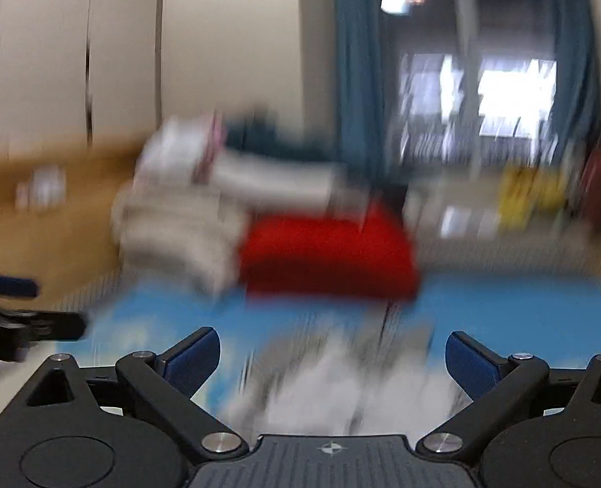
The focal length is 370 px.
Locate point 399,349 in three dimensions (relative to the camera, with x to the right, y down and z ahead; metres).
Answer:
(0.242, 0.264, 0.885)

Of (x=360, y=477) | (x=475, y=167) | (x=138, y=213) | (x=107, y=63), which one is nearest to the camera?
(x=360, y=477)

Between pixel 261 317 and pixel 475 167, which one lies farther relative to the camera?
pixel 475 167

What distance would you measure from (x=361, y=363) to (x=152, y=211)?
3.019 ft

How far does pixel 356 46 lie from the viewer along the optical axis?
89.27 inches

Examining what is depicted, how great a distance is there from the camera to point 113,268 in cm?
140.4

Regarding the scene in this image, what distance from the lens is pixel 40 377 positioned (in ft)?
0.24

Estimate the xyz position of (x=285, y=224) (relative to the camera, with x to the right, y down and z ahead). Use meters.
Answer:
(-0.052, -0.065, 1.257)

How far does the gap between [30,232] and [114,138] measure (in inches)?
32.09

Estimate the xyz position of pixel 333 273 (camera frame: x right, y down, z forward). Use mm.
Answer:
(98, 88, 1100)

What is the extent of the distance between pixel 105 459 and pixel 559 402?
9.8 cm

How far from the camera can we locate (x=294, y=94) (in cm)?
169.3

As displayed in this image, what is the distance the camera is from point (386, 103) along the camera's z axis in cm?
247.6

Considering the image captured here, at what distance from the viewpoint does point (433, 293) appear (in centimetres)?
125.1

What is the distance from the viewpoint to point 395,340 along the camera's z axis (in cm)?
92.8

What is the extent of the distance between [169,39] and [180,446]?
2.23m

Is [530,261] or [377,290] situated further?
[530,261]

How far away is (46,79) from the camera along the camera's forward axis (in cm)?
132.1

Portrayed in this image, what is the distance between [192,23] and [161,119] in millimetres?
572

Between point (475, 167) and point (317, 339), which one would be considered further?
point (475, 167)

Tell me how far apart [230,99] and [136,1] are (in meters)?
0.98

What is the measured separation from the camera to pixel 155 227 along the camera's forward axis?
130.6 centimetres

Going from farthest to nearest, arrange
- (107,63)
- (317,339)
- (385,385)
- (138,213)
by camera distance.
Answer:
1. (107,63)
2. (138,213)
3. (317,339)
4. (385,385)
